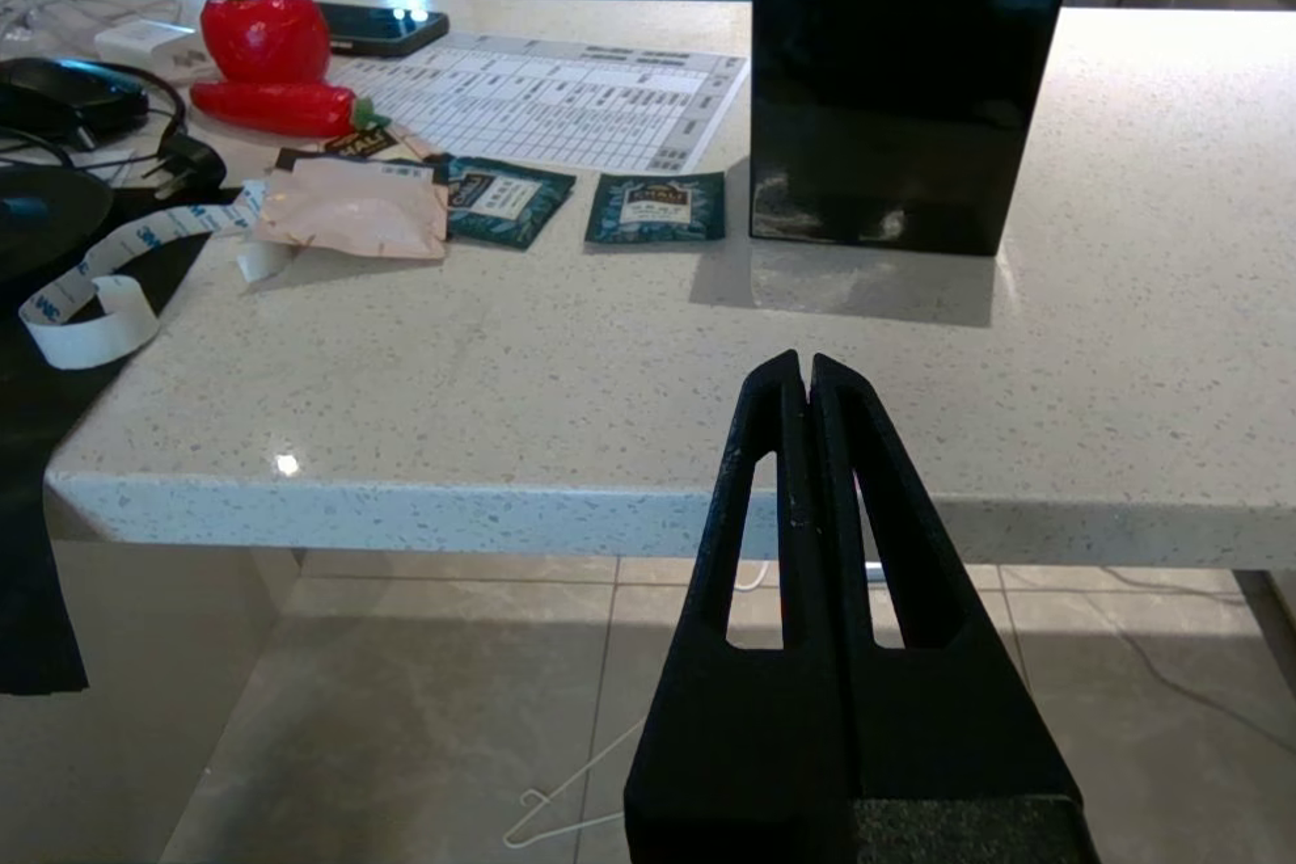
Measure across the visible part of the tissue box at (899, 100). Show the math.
Real span ~ 13.4 cm
Edges: (752, 100), (1036, 101)
Span in the image = sqrt((1036 - 752)**2 + (101 - 100)**2) = 284 px
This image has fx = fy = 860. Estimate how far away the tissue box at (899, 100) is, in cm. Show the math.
Depth = focal length * real span / span in the image = 860 * 13.4 / 284 = 40.6 cm
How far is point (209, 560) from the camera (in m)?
1.238
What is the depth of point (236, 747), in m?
1.241
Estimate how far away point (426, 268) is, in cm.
44.6
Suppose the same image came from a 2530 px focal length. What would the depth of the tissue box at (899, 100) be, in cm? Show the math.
Depth = focal length * real span / span in the image = 2530 * 13.4 / 284 = 119.4 cm
